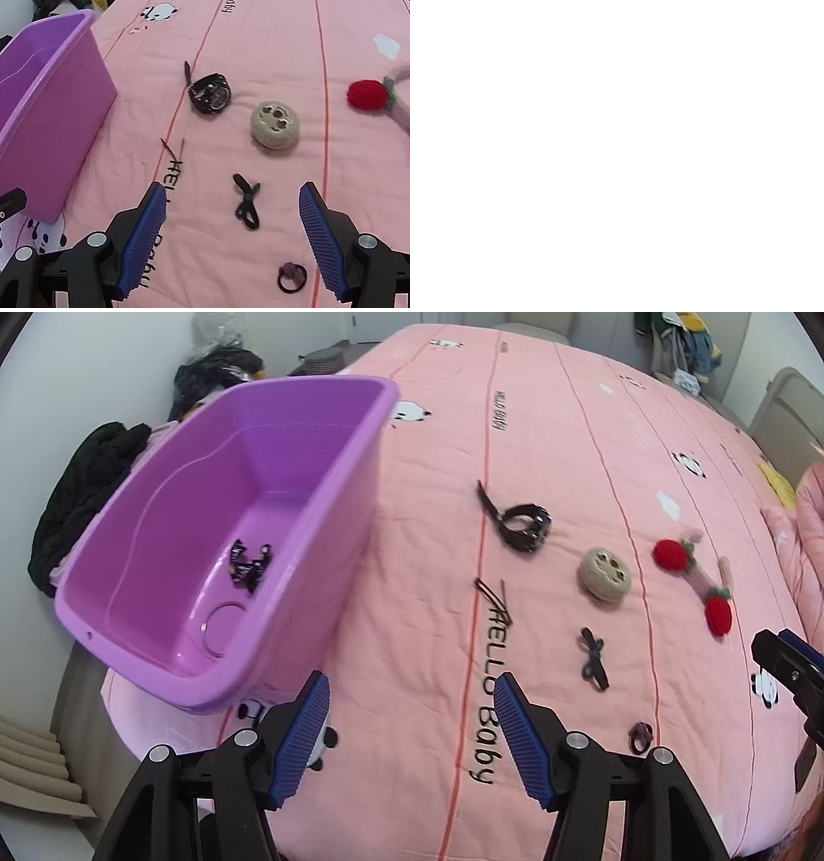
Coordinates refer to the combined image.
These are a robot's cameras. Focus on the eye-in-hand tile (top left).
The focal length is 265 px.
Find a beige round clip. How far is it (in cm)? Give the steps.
Location: (276, 126)
Opposite edges: (273, 101), (276, 152)
Size in pixels = sqrt((276 - 273)**2 + (152 - 101)**2) = 51 px
Physical size ~ 7.4 cm
Distance from the camera = focal length * physical size / size in pixels = 265 * 7.4 / 51 = 38.5 cm
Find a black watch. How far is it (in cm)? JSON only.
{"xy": [209, 94], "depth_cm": 41.0}
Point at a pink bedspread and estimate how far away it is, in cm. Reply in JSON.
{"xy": [359, 6], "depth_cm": 55.1}
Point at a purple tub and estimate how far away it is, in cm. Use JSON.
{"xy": [60, 109], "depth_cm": 33.8}
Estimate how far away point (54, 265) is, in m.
0.066
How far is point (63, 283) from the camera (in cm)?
6.1
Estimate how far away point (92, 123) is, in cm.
43.1
